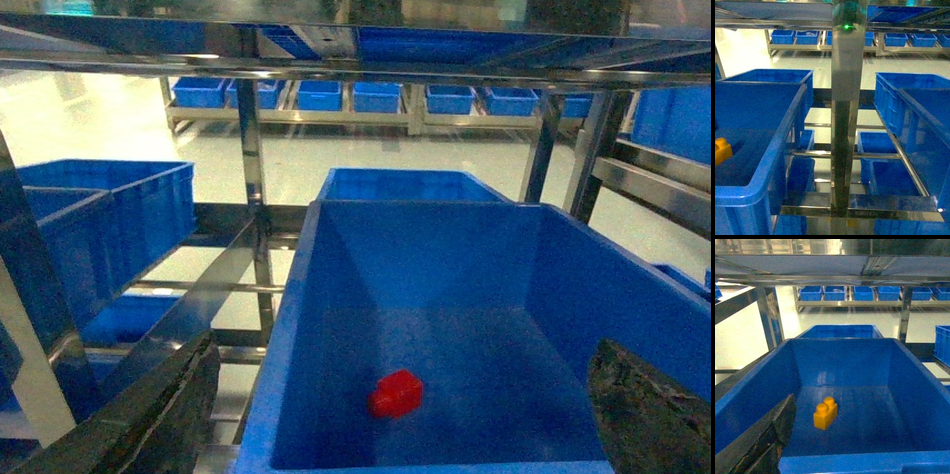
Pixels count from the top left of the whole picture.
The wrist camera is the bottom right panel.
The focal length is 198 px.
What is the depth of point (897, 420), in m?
0.52
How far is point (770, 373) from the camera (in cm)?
44.7
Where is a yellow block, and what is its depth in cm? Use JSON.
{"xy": [825, 414], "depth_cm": 47.1}
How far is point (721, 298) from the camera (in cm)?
72.6
